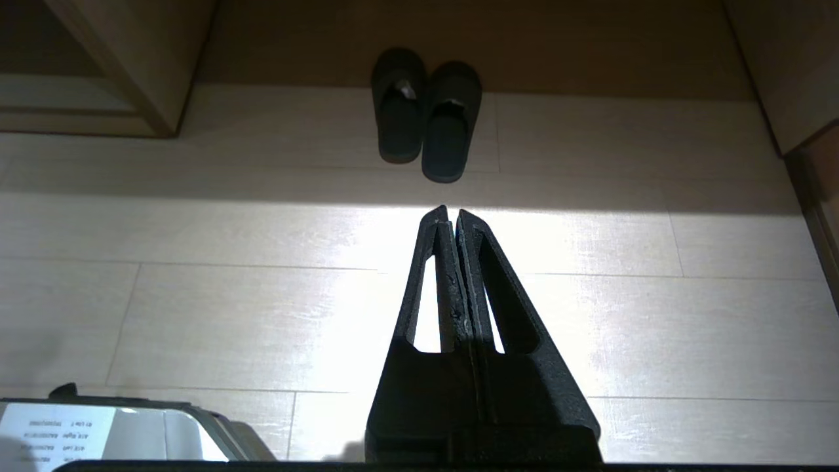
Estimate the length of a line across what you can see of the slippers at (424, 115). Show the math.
Physical span ≈ 20.2 cm
Endpoints: (373, 103), (474, 128)
Span in pixels = sqrt((474 - 373)^2 + (128 - 103)^2) = 104 px
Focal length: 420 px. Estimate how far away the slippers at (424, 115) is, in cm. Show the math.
Depth = focal length * physical span / span in pixels = 420 * 20.2 / 104 = 81.6 cm
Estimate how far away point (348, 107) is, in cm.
83.1
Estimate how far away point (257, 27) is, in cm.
90.1
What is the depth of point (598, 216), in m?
0.757
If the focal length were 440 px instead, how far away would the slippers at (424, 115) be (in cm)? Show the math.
Depth = focal length * physical span / span in pixels = 440 * 20.2 / 104 = 85.5 cm
